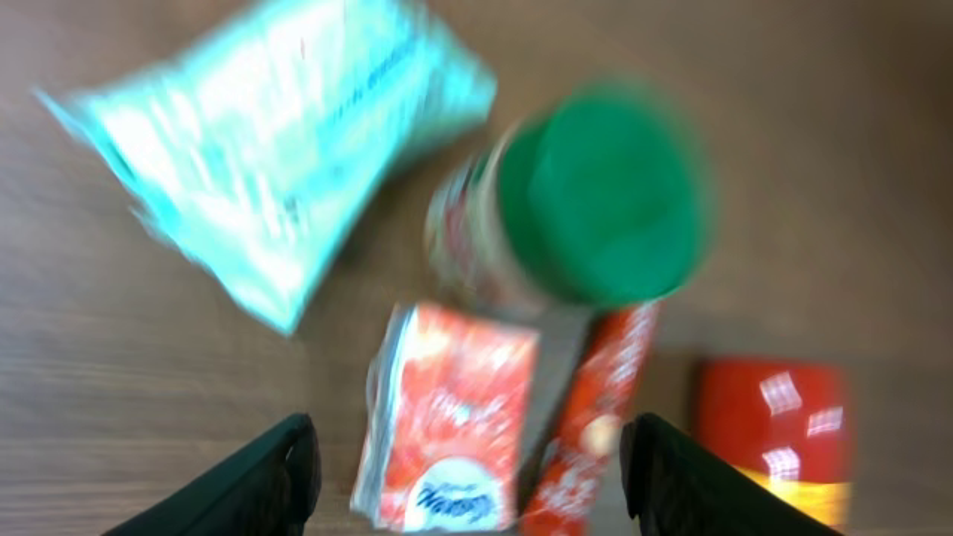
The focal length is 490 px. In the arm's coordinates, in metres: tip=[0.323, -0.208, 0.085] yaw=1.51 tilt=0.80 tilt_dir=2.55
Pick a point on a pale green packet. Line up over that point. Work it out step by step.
Pale green packet: at (253, 134)
Spot straight below the gripper: (353, 405)
Error right in the picture ≈ -0.044 m
Error up in the picture ≈ 0.084 m
Picture right, in the arm's axes = (cos(yaw), sin(yaw)) = (cos(1.51), sin(1.51)) = (0.061, 0.998)
Picture up, in the arm's axes = (-sin(yaw), cos(yaw)) = (-0.998, 0.061)
Move = error right * picture right + error up * picture up = -0.044 * (0.061, 0.998) + 0.084 * (-0.998, 0.061) = (-0.087, -0.039) m
Goal = tip + move = (0.323, -0.208) + (-0.087, -0.039) = (0.236, -0.247) m
Length of the move = sqrt((-0.087)^2 + (-0.039)^2) = 0.095 m
Lined up before the move (within 0.02 m)? 0.095 >= 0.02, so no
